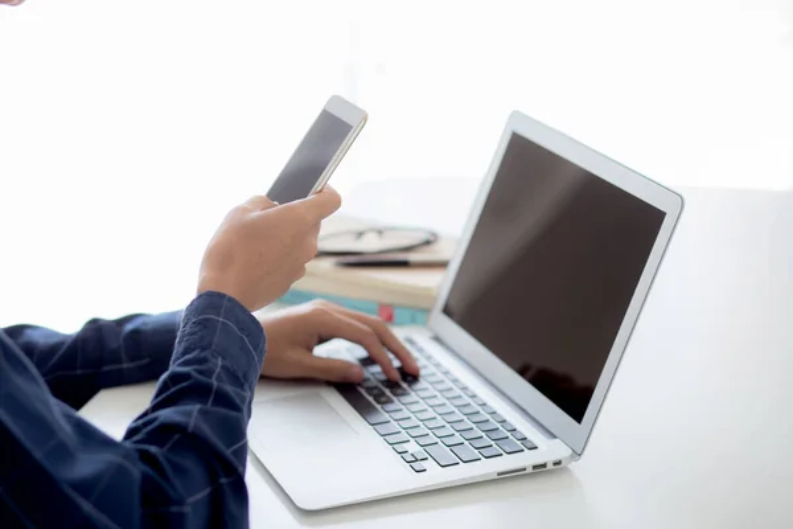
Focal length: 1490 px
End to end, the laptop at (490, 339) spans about 0.36 meters.
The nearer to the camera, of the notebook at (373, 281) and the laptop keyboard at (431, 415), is the laptop keyboard.
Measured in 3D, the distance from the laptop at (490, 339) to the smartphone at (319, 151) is 0.21 meters.
